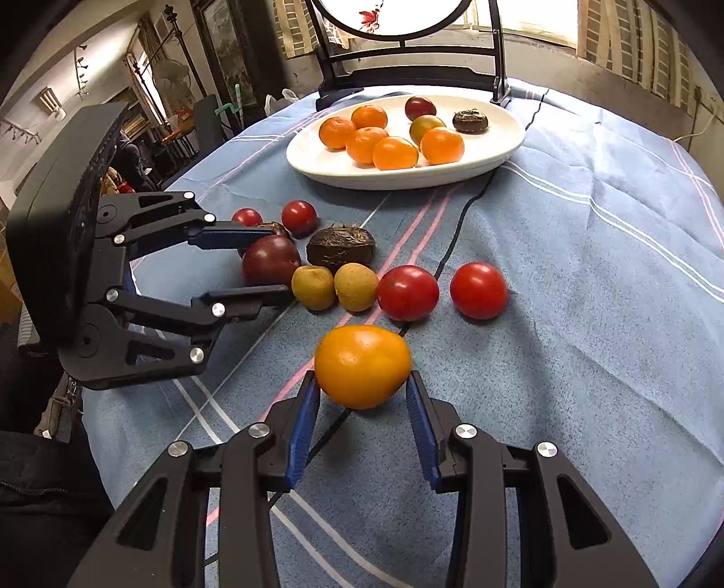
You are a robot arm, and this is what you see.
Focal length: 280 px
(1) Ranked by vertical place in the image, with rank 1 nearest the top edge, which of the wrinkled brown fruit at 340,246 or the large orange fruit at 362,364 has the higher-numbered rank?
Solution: the large orange fruit
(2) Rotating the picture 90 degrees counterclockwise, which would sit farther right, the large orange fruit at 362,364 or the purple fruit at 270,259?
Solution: the large orange fruit
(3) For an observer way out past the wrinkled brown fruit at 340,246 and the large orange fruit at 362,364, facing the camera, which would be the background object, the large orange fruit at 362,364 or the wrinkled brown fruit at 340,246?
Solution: the large orange fruit
